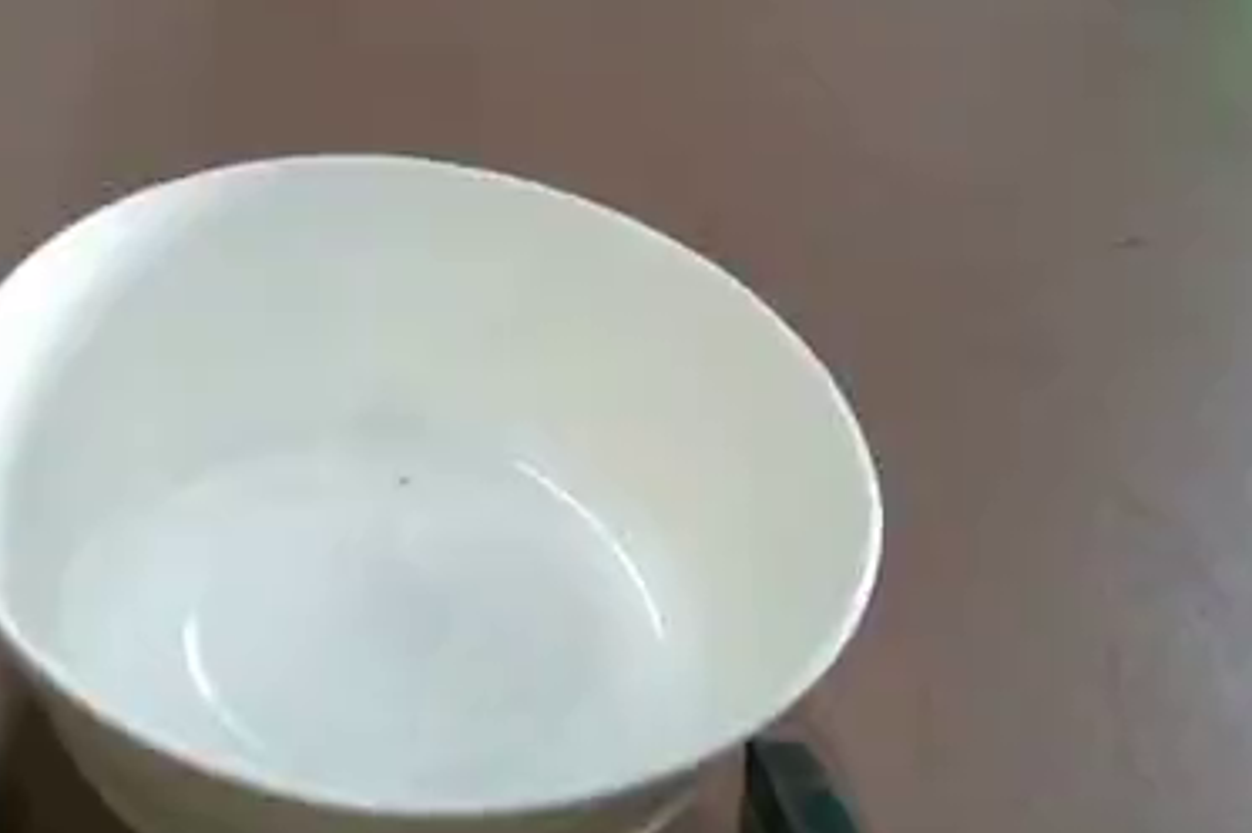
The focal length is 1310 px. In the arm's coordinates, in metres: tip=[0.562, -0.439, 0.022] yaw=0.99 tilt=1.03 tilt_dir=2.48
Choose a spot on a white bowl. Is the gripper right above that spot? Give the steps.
White bowl: pixel (394, 518)
Spot straight below the gripper: (355, 819)
Offset right in the image: about 0.003 m
Offset up in the image: about 0.047 m
Image right, in the arm's axes = (cos(yaw), sin(yaw)) = (cos(0.99), sin(0.99)) = (0.549, 0.836)
Image up, in the arm's axes = (-sin(yaw), cos(yaw)) = (-0.836, 0.549)
Move = offset right * image right + offset up * image up = 0.003 * (0.549, 0.836) + 0.047 * (-0.836, 0.549) = (-0.038, 0.028) m
Goal = tip + move = (0.562, -0.439) + (-0.038, 0.028) = (0.524, -0.411) m
Distance to move = sqrt((-0.038)^2 + 0.028^2) = 0.047 m
Lined up (within 0.02 m)? 0.047 >= 0.02, so no
